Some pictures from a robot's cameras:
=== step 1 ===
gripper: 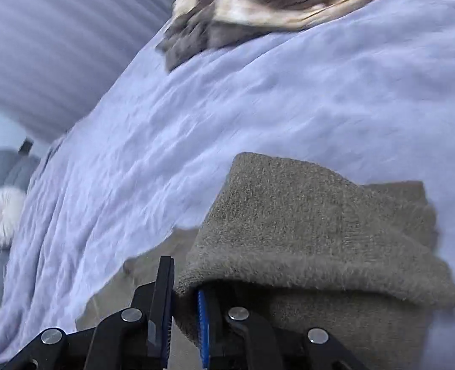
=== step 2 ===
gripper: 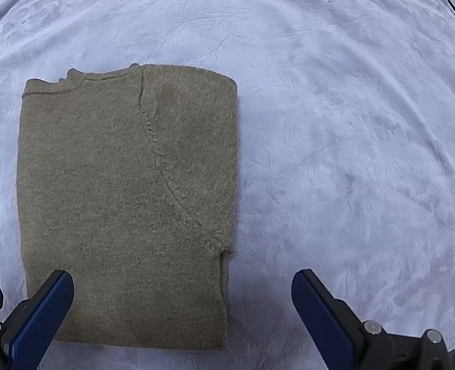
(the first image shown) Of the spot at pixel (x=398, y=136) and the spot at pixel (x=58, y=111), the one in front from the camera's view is the spot at pixel (x=398, y=136).
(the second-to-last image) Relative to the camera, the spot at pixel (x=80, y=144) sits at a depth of 1136 millimeters.
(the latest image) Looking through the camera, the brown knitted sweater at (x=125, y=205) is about 201 millimeters away.
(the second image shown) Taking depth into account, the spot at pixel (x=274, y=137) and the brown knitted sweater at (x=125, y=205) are 152 millimeters apart.
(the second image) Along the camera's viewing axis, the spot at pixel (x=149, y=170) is 208 millimeters out.
